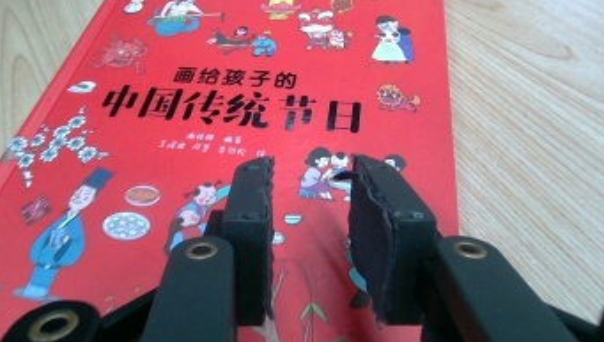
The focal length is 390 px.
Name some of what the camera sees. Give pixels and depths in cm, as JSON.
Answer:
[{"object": "red book", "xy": [199, 123], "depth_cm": 15.1}, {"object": "red hardcover", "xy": [261, 69], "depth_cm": 16.5}]

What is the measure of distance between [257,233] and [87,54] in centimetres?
16.0

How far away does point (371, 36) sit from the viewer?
173 mm

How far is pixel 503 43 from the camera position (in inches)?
7.16

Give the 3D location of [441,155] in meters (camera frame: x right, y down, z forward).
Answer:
(0.050, -0.006, 0.140)

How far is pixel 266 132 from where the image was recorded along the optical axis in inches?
5.81

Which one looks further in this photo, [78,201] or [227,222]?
[78,201]

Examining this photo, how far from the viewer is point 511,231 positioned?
0.135m

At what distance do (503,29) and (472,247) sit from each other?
0.512ft

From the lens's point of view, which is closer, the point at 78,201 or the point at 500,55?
the point at 78,201

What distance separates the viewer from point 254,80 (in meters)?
0.162

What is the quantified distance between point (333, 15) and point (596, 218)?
0.433 feet

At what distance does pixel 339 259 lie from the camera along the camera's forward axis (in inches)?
4.75

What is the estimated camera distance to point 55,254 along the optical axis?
0.125 meters

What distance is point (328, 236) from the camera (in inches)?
4.92

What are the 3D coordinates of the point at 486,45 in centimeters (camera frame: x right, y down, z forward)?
(8.5, -5.8, 18.2)

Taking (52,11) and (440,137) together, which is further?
(52,11)

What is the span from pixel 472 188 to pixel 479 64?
0.213 ft
